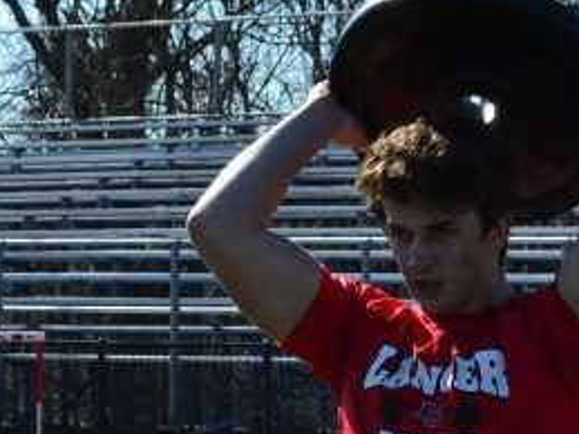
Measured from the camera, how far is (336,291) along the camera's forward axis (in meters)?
3.85

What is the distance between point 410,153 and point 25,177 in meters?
22.8

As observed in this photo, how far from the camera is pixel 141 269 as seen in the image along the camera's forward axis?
23.6 metres

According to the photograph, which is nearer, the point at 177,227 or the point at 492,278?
the point at 492,278

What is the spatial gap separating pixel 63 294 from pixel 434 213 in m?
20.9

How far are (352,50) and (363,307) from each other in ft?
1.29

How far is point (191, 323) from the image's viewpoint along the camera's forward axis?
75.3 feet

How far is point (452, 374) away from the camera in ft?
11.9

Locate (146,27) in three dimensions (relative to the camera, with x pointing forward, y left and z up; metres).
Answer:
(26.13, 1.47, 1.94)

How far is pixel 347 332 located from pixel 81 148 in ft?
77.6

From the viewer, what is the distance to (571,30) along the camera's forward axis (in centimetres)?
363

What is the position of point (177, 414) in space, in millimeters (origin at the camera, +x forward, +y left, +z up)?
(19860, 878, -1555)

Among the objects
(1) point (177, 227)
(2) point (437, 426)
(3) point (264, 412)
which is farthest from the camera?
(1) point (177, 227)

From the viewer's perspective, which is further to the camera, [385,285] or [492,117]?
[385,285]

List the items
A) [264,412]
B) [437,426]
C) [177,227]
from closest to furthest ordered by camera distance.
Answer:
[437,426], [264,412], [177,227]

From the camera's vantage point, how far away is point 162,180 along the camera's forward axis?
25.6 meters

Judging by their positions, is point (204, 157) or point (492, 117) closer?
point (492, 117)

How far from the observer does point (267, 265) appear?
3865 millimetres

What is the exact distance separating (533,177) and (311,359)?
0.45m

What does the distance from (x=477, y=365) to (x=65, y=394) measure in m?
17.4

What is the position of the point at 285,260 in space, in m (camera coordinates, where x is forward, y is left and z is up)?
(3.87, 0.01, -0.07)

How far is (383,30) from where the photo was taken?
3785mm

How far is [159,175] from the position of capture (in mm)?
25186
